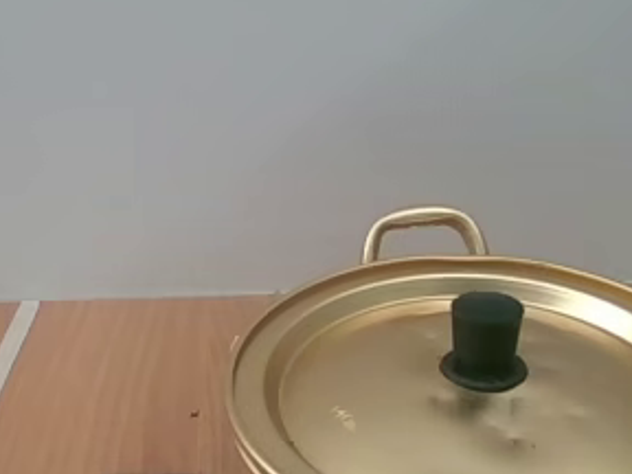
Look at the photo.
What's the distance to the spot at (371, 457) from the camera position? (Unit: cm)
The spot at (371, 457) sits about 24.8 centimetres away.
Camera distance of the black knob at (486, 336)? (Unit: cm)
Approximately 26.8 centimetres.
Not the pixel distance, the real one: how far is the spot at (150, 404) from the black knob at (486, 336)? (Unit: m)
roughly 0.188 metres
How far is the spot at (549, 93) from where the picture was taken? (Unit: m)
Around 0.453 metres.
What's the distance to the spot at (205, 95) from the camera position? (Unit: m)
0.444 metres from the camera.
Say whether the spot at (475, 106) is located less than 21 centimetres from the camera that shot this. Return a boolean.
False
